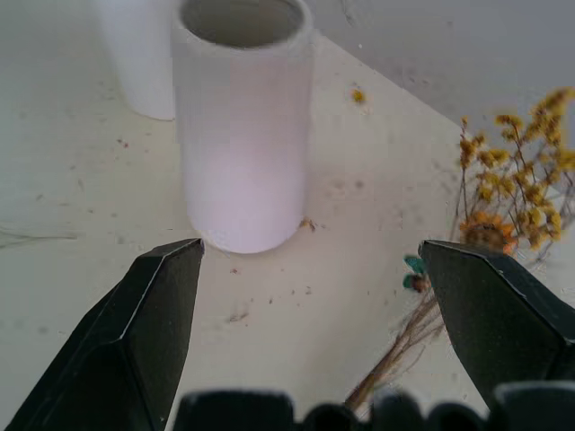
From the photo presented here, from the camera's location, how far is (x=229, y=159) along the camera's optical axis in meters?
0.17

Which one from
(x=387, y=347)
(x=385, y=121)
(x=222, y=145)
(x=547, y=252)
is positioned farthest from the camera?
(x=385, y=121)

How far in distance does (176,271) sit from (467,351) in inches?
2.72

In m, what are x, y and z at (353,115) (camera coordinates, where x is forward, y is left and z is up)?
(0.333, -0.066, 0.094)

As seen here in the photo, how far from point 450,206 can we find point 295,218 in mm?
141

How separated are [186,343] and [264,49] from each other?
0.10 meters

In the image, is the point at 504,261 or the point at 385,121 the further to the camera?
the point at 385,121

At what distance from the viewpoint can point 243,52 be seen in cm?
12.7

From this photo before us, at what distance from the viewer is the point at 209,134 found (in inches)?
6.19

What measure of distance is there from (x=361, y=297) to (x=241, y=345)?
8.6cm

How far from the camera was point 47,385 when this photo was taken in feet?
0.17

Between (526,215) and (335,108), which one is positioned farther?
(335,108)

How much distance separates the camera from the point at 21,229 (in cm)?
23.4

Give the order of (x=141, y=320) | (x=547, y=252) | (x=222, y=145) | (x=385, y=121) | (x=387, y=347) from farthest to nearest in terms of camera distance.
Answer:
(x=385, y=121)
(x=547, y=252)
(x=387, y=347)
(x=222, y=145)
(x=141, y=320)

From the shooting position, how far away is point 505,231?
23.1 centimetres

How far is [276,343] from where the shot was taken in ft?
0.71

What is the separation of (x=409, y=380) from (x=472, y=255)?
6.72 inches

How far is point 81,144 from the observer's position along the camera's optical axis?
0.28 meters

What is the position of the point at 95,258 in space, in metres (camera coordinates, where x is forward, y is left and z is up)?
(0.231, 0.123, -0.028)

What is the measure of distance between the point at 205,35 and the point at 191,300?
12.4 cm

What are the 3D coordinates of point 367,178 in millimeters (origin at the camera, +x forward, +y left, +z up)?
(294, -70, 31)

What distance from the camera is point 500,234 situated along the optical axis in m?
0.23

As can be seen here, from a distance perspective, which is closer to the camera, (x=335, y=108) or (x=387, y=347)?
(x=387, y=347)
